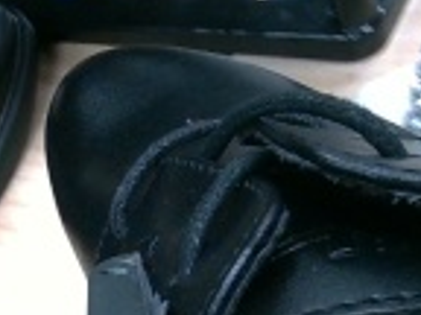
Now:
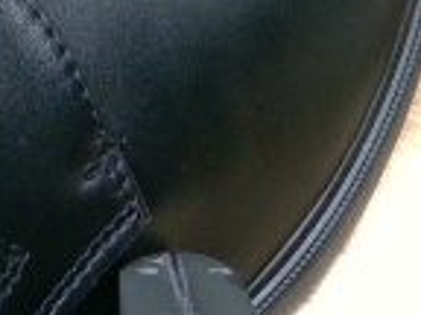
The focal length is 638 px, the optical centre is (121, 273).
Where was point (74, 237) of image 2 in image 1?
moved
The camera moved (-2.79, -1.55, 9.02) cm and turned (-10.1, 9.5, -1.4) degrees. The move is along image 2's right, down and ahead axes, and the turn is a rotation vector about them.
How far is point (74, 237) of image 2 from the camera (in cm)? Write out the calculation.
In image 1: it moved, so can't triangulate
Estimated depth: about 9.0 cm
